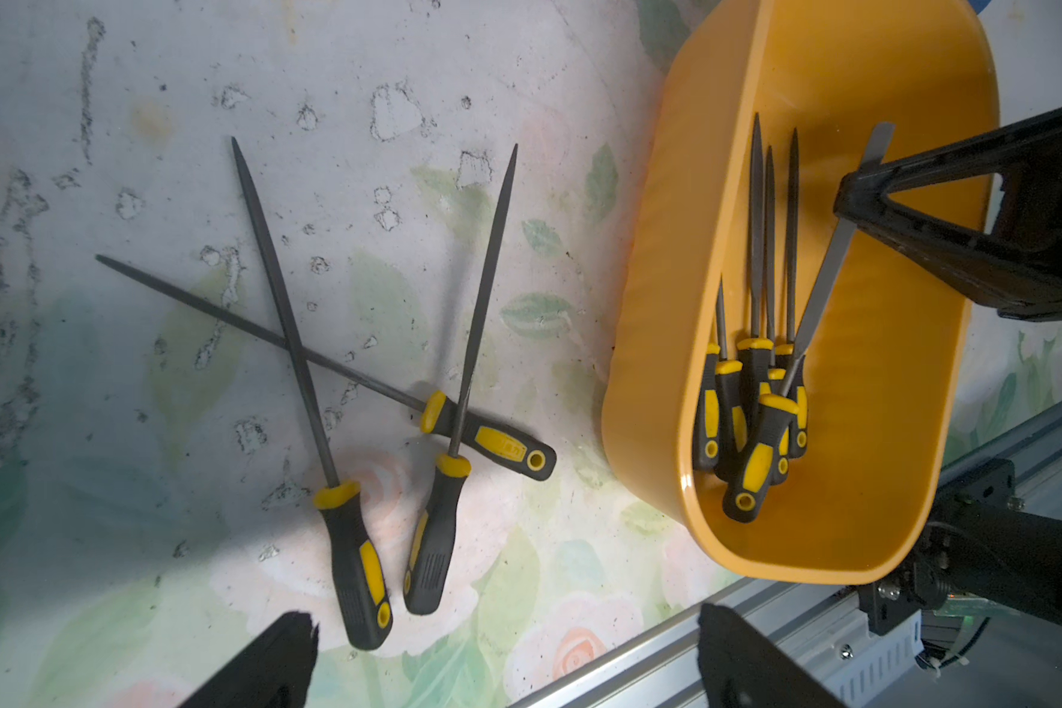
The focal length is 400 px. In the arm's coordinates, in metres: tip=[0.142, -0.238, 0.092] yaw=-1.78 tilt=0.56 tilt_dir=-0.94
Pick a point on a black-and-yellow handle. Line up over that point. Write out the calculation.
Black-and-yellow handle: pixel (359, 579)
Spot straight below the gripper: (441, 509)
Gap right in the picture: about -0.031 m
Gap up in the picture: about -0.019 m
Picture right, in the arm's axes = (cos(yaw), sin(yaw)) = (cos(-1.78), sin(-1.78)) = (-0.208, -0.978)
Picture up, in the arm's axes = (-sin(yaw), cos(yaw)) = (0.978, -0.208)
Move = gap right * picture right + gap up * picture up = -0.031 * (-0.208, -0.978) + (-0.019) * (0.978, -0.208) = (-0.012, 0.034) m
Target = tip + move = (0.142, -0.238) + (-0.012, 0.034) = (0.130, -0.204) m
Distance to move = sqrt((-0.012)^2 + 0.034^2) = 0.036 m
Lined up to begin with (within 0.02 m)? 0.036 >= 0.02, so no
